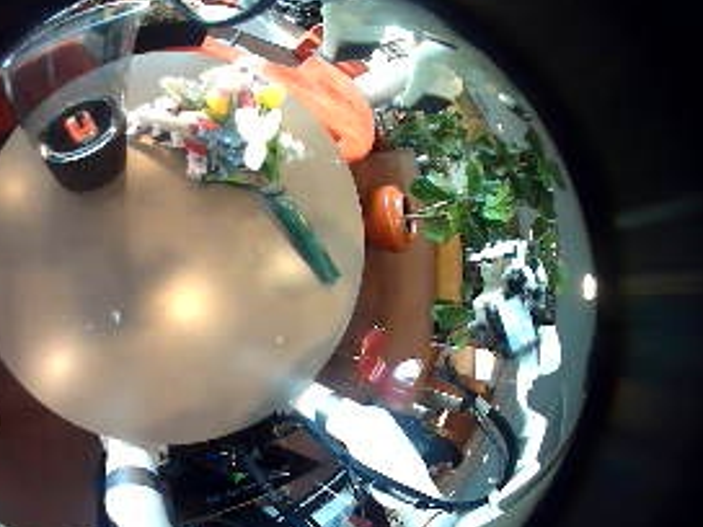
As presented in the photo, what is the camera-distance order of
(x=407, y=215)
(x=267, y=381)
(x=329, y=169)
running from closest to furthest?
(x=267, y=381), (x=329, y=169), (x=407, y=215)

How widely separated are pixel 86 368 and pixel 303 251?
452 millimetres

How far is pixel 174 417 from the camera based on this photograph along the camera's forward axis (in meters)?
0.149

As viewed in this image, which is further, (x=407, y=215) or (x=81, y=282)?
(x=407, y=215)

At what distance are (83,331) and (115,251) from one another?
123 millimetres

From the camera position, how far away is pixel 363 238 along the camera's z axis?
0.657 metres

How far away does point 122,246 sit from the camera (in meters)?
0.133

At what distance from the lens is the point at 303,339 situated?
41.0 cm

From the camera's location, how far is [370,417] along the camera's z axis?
1.042ft

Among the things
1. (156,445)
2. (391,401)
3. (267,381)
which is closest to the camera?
(156,445)

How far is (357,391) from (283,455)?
7.069ft

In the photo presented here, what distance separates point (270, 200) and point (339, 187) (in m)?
0.268

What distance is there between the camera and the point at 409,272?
3574 millimetres

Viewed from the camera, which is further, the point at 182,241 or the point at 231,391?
the point at 231,391

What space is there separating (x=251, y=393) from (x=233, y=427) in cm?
8.4

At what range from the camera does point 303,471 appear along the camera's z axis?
0.943 ft

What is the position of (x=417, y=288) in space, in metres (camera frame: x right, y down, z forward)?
(1.297, 0.424, 3.999)

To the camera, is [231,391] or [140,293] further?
[231,391]

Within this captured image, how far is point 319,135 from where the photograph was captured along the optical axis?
1.750 feet

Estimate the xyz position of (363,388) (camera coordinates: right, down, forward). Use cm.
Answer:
(27.7, 154.7, 228.5)

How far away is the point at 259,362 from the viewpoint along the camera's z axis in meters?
0.306

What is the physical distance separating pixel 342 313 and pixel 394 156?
3678 millimetres

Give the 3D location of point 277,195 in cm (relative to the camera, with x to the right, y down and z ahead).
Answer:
(-12.4, -13.2, 34.5)
